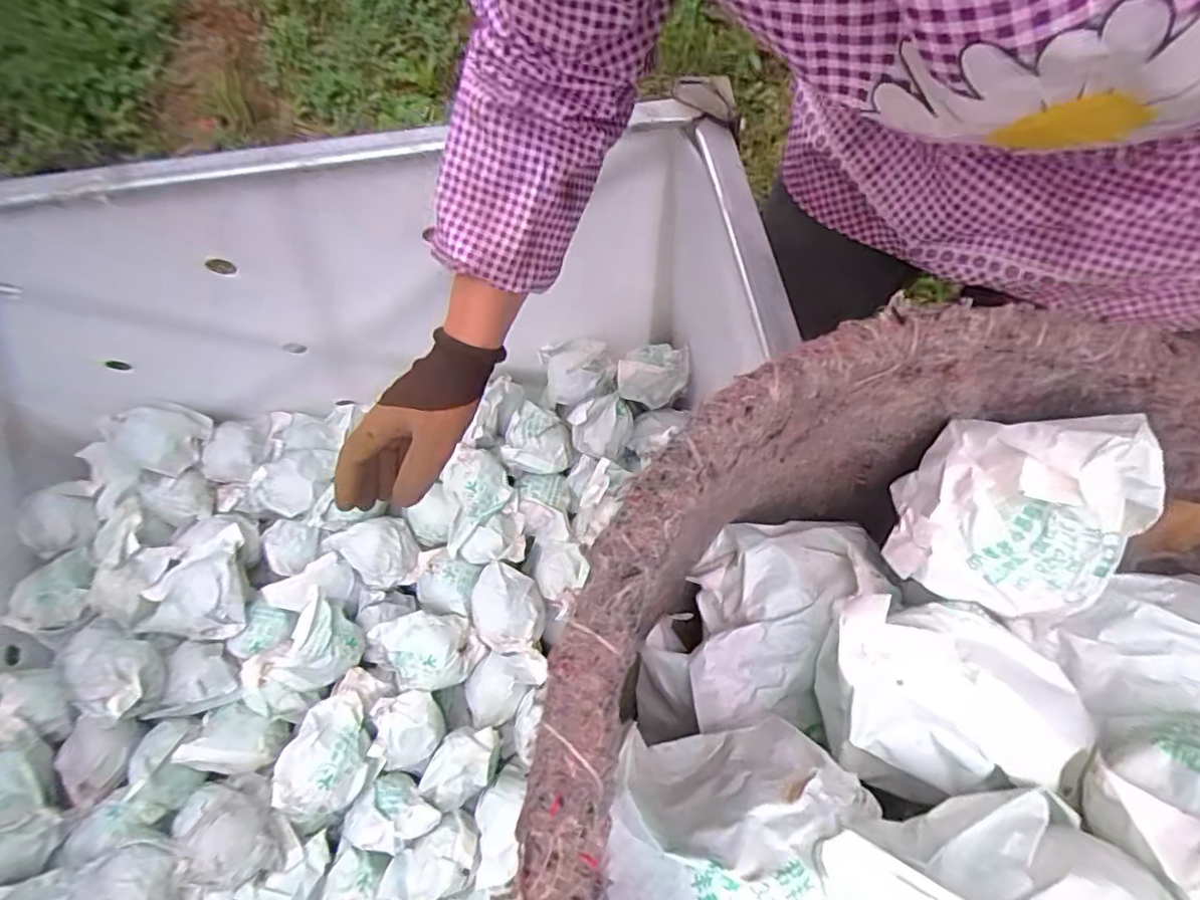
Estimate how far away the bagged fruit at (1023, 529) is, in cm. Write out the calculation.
Opposite edges: (893, 504), (1164, 504)
Physical size ≈ 10.9 cm
Size in the image = 1164 - 893 = 271 px
Focal length ≈ 620 px
Distance = focal length * physical size / size in the image = 620 * 10.9 / 271 = 24.9 cm
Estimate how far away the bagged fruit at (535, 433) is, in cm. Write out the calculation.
Opposite edges: (531, 401), (531, 474)
Physical size ≈ 10.6 cm
Size in the image = 474 - 401 = 73 px
Distance = focal length * physical size / size in the image = 620 * 10.6 / 73 = 90.0 cm
